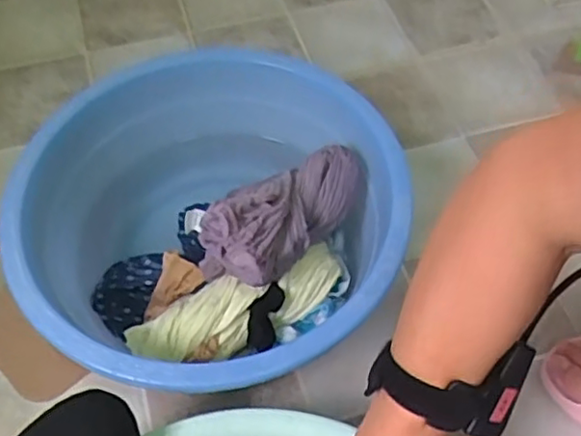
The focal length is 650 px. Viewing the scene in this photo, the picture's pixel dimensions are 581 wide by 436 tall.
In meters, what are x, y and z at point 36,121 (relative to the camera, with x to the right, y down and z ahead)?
(-0.335, -0.128, 0.870)

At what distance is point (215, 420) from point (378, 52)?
0.61 meters

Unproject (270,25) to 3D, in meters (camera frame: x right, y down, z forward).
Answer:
(-0.030, -0.287, 0.969)

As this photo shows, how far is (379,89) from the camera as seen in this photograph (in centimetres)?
89.7

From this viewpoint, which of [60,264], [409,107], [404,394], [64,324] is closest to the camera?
[404,394]

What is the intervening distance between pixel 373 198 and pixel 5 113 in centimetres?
52.4

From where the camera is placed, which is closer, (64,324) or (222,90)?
(64,324)

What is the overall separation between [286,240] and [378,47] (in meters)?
0.47

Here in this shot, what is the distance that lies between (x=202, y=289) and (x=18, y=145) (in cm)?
38.5

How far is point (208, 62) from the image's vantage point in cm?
69.1

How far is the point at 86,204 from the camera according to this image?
69.1 centimetres

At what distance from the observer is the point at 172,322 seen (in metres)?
0.59

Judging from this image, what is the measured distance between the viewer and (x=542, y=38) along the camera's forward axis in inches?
37.05

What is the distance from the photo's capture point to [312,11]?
978 millimetres

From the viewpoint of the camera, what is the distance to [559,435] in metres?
0.63

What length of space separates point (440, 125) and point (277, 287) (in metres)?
0.39

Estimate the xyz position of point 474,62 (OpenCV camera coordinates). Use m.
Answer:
(0.270, -0.229, 0.940)

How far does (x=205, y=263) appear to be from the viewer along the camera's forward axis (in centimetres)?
59.7

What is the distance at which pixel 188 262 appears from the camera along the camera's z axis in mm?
656

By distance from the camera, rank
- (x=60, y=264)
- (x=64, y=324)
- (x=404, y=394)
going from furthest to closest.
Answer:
(x=60, y=264) → (x=64, y=324) → (x=404, y=394)

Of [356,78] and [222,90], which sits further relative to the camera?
[356,78]

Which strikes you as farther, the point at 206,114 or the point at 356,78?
the point at 356,78

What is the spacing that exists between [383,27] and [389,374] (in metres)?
0.70
